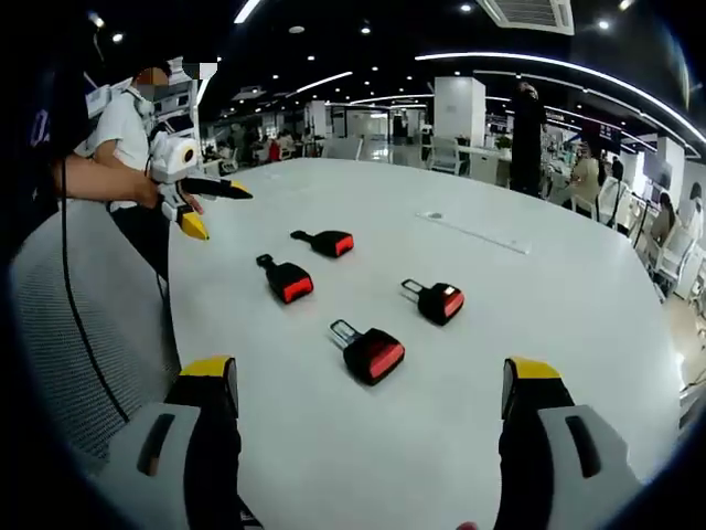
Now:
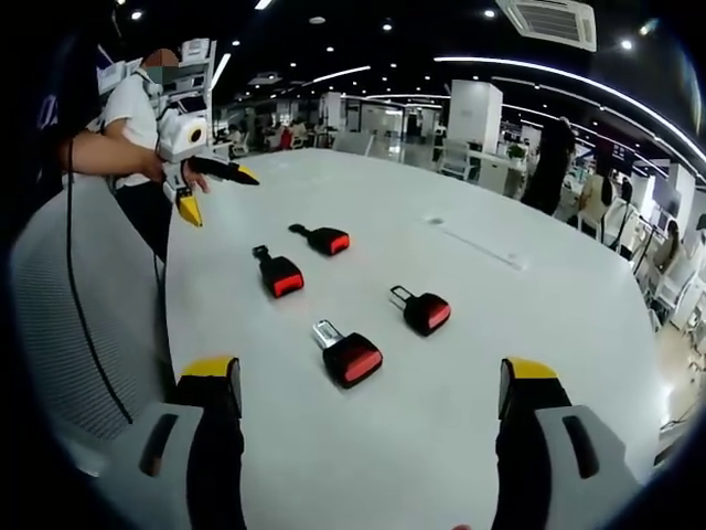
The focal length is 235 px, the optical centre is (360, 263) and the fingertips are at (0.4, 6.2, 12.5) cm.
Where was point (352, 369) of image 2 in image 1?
[376, 365]
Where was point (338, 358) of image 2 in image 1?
[359, 355]
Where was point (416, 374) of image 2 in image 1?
[438, 364]
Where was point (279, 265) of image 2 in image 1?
[286, 271]
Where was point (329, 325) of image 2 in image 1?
[345, 324]
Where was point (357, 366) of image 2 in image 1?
[381, 361]
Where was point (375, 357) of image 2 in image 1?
[397, 350]
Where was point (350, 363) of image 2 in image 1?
[373, 360]
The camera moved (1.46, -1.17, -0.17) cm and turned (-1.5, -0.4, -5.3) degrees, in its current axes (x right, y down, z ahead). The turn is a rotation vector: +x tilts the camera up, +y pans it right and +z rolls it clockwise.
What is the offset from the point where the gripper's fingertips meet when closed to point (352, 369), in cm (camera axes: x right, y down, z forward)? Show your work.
Match in image 1: (376, 365)
Lens distortion: small
Without the rotation = (376, 365) rotated by (1.5, 0.4, 5.3) degrees = (368, 359)
Disparity in x = 368 - 352 = 16 px
Pixels from centre = 368 - 360 = 8 px
Depth = (focal length * move right - pixels from centre * move ahead) / disparity = (235 * 1.46 - 8 * (-0.17)) / 16 = (343.1 - (-1.36)) / 16 = 344.46 / 16 = 21.5 cm
Right of the camera: about -0.7 cm
Down from the camera: about 10.5 cm
From the fingertips = (right, down, depth) - fingertips = (-0.7, 10.5, 21.5) - (0.4, 6.2, 12.5) = (-1.1, 4.3, 9.0) cm
Between the fingers? no
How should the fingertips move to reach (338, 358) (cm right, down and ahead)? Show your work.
Match in image 1: (359, 355)
Lens distortion: small
Without the rotation = (359, 355) rotated by (1.5, 0.4, 5.3) degrees = (353, 348)
Disparity in x = 353 - 338 = 15 px
Pixels from centre = 353 - 360 = -7 px
Depth = (focal length * move right - pixels from centre * move ahead) / disparity = (235 * 1.46 - (-7) * (-0.17)) / 15 = (343.1 - 1.19) / 15 = 341.91 / 15 = 22.8 cm
Right of the camera: about -2.3 cm
Down from the camera: about 9.9 cm
From the fingertips = (right, down, depth) - fingertips = (-2.3, 9.9, 22.8) - (0.4, 6.2, 12.5) = (-2.7, 3.7, 10.3) cm
Between the fingers? no
